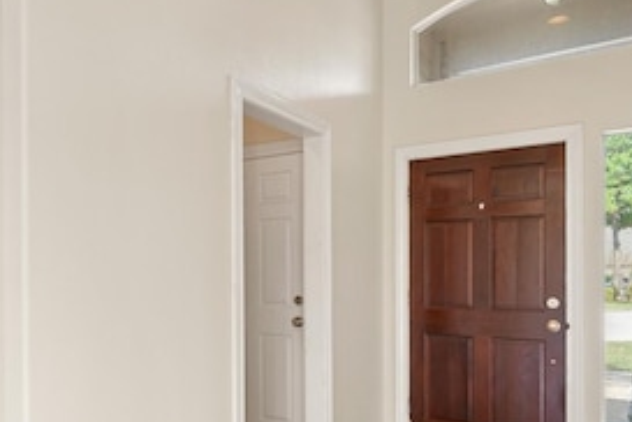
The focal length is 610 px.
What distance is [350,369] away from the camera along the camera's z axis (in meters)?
4.03

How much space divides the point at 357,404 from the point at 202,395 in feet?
5.93

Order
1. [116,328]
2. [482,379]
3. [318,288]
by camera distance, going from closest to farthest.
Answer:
[116,328] < [318,288] < [482,379]

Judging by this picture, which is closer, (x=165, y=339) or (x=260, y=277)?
(x=165, y=339)

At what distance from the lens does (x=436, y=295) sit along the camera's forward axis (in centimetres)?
458

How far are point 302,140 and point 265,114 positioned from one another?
906 millimetres

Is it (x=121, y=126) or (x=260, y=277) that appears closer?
(x=121, y=126)

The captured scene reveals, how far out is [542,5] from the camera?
15.2 feet

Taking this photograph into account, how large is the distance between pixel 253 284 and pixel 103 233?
93.3 inches

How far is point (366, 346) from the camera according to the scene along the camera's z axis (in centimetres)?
431

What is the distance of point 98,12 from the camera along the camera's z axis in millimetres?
2113

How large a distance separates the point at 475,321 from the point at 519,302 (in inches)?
11.5

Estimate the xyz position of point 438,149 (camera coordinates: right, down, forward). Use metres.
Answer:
(0.77, -0.39, 4.61)

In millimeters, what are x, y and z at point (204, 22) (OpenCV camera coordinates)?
(-508, -816, 2734)

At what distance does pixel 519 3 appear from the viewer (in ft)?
15.3

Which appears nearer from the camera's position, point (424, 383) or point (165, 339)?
point (165, 339)

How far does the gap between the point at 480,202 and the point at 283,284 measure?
4.62ft

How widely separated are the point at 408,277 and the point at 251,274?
1.12 m

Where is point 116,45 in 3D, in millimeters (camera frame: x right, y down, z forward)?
(-732, -600, 2192)

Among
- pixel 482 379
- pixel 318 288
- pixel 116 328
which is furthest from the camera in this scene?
pixel 482 379

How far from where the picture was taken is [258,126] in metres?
4.54

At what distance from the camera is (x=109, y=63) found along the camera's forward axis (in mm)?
2148

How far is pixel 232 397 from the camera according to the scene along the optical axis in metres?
2.76
